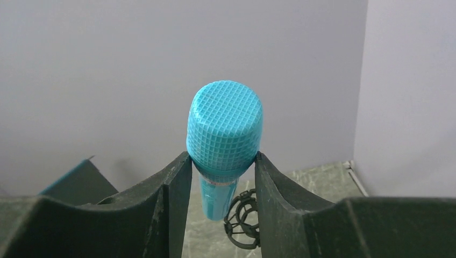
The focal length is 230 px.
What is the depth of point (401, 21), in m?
0.424
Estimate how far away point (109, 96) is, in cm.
62.3
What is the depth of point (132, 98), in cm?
62.8
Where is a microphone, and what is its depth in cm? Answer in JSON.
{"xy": [225, 114], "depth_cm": 11.0}
